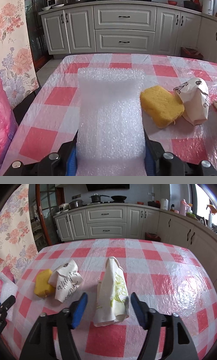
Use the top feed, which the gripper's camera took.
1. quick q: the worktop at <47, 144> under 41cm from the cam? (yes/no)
Yes
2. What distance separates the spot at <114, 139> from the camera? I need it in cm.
9.0
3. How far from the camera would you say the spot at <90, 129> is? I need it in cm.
9.4
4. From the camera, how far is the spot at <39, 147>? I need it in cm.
16.4
